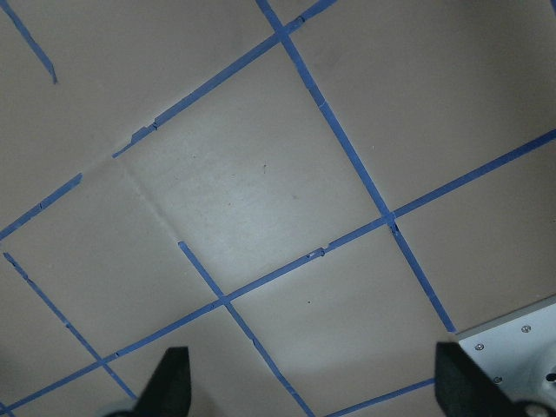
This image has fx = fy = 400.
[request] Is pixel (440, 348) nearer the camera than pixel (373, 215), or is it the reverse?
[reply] pixel (440, 348)
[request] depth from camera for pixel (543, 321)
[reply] around 49.2cm
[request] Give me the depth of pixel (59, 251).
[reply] around 56.3cm
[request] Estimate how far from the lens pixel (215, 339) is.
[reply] around 58.6cm
